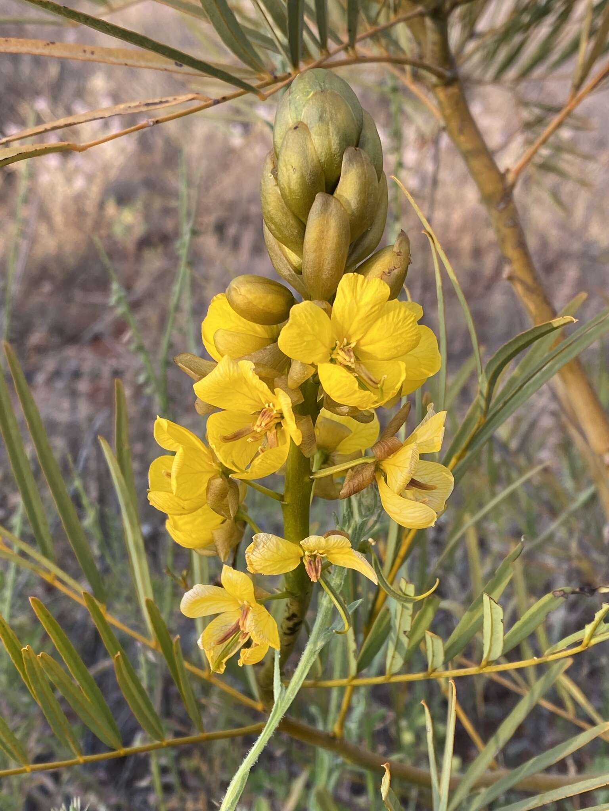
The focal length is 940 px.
Query: The narrow green leaf at x=130, y=532 and the thick green stem at x=295, y=534: which is further from the camera?
Result: the narrow green leaf
Query: From this photo, how wide is the cluster of unopened bud at x=327, y=191? (in centimetres)
Result: around 2.4cm
Query: What would you say the width of the yellow petal at x=234, y=387 is? (in centimetres)
Result: around 1.0cm
Query: The senna pleurocarpa flower at x=356, y=341 less wide than 4cm? Return a boolean.
Result: true
